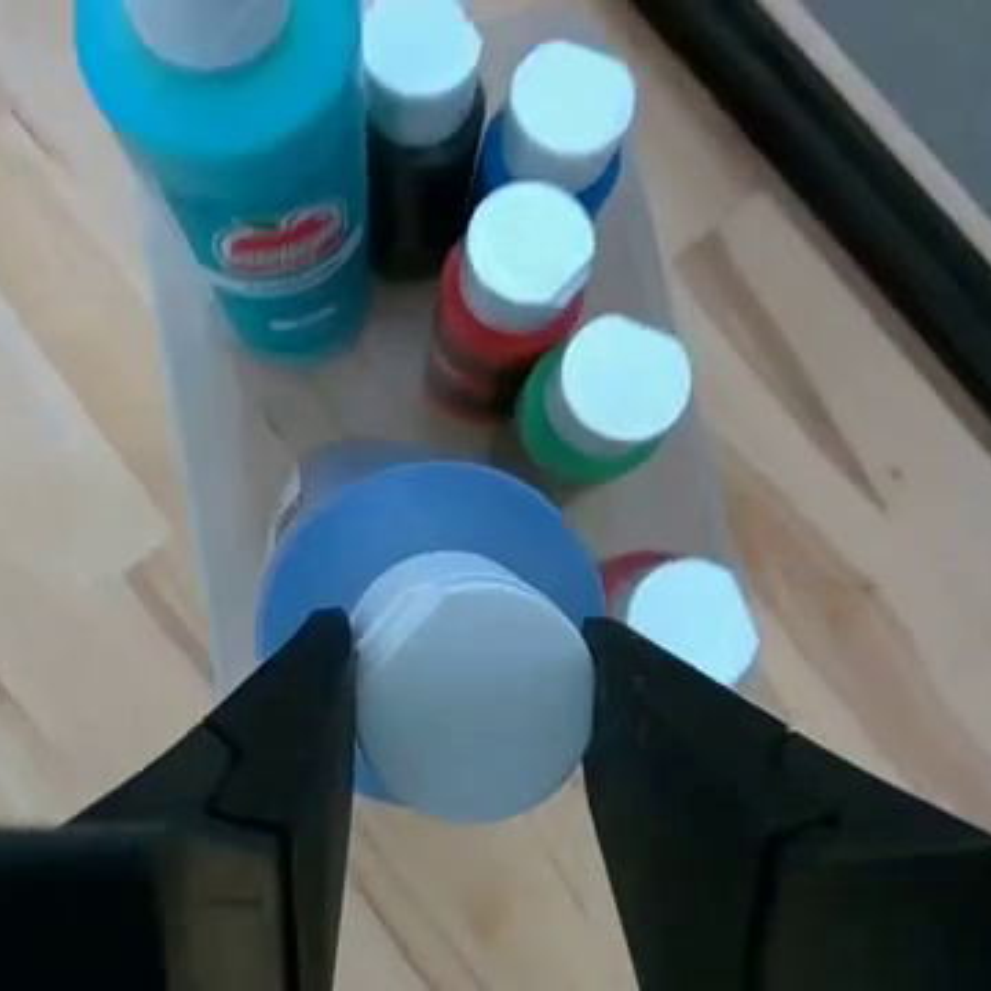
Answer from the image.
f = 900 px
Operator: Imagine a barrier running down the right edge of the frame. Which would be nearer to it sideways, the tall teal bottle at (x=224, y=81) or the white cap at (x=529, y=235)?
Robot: the white cap
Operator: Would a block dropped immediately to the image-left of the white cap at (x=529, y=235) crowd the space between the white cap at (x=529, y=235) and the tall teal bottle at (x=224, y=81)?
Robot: yes
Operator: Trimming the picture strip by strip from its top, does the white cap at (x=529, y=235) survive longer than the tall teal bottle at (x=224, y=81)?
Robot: yes
